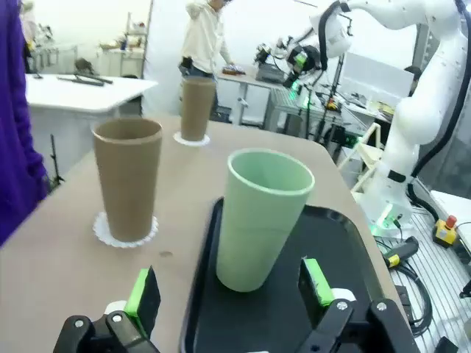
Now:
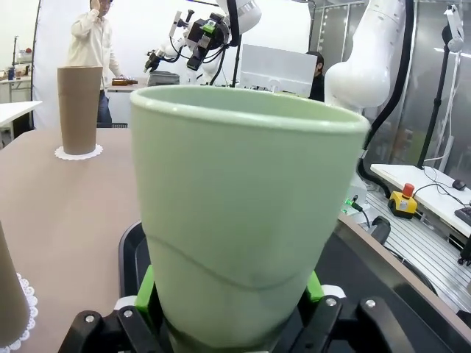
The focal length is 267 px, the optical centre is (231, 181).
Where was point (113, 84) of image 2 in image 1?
[223, 72]
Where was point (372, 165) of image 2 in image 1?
[432, 192]
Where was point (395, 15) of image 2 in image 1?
[457, 63]
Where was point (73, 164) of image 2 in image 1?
[187, 148]
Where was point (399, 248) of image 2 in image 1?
[422, 269]
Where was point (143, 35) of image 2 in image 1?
[255, 27]
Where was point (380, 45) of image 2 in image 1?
[437, 91]
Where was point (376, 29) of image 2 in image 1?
[438, 75]
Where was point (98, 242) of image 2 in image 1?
[199, 202]
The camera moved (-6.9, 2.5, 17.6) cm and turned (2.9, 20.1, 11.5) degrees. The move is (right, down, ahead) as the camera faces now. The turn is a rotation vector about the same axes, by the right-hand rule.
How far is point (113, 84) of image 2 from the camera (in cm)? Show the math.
Match in image 1: (223, 72)
Lens distortion: too large to triangulate
Depth ~ 167.3 cm
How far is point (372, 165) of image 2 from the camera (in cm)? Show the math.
Match in image 1: (432, 192)
Lens distortion: too large to triangulate
Depth ~ 92.1 cm
